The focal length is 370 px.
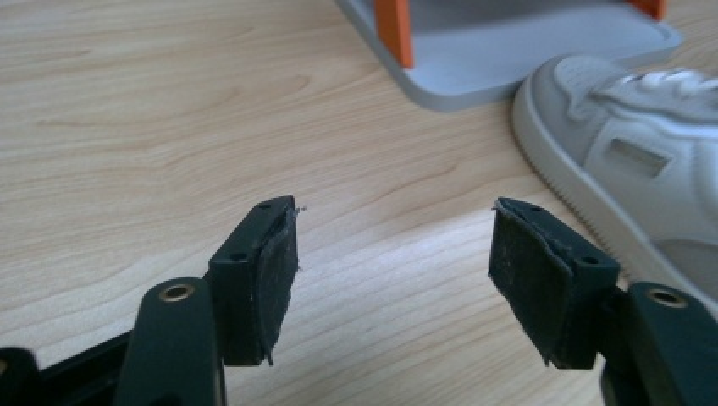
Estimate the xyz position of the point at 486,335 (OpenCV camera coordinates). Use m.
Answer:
(0.051, 0.053, 0.146)

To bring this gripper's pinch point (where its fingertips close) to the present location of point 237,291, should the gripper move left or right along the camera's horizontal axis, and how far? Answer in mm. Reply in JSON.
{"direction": "left", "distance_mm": 32}

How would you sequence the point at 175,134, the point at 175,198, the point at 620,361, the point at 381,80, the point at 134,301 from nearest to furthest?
the point at 620,361
the point at 134,301
the point at 175,198
the point at 175,134
the point at 381,80

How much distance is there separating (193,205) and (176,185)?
1.5cm

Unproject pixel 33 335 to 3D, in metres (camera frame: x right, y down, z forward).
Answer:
(-0.115, 0.047, 0.128)

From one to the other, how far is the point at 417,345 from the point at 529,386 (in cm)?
4.4

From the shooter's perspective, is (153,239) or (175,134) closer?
(153,239)

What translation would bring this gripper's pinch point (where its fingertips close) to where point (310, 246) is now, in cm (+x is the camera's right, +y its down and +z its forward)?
(-3.1, 1.1, 4.7)

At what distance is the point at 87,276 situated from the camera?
14.2cm

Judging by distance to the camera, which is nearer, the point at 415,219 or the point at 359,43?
the point at 415,219

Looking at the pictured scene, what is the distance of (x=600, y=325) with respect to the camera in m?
0.067

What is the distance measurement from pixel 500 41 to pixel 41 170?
0.282m

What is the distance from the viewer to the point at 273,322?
0.263 ft

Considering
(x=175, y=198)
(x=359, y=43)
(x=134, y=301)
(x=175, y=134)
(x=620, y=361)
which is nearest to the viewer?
(x=620, y=361)

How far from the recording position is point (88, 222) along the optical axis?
15.6 cm

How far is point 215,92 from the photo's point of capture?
0.690ft

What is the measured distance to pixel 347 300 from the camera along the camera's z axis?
0.148 meters

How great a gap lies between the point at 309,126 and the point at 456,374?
0.141 meters

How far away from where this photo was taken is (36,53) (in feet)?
0.698

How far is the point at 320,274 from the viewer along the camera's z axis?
0.153 m

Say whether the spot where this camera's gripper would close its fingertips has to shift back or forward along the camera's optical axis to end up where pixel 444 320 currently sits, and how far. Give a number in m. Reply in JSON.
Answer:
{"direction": "forward", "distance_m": 0.034}

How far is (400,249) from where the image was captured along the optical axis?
165 millimetres

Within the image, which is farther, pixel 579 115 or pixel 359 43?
pixel 359 43

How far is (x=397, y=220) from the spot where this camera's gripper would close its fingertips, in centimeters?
6.0

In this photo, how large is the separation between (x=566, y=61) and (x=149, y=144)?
0.223m

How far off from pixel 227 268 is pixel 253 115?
6.03 inches

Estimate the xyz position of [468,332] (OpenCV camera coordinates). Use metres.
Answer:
(0.043, 0.051, 0.146)
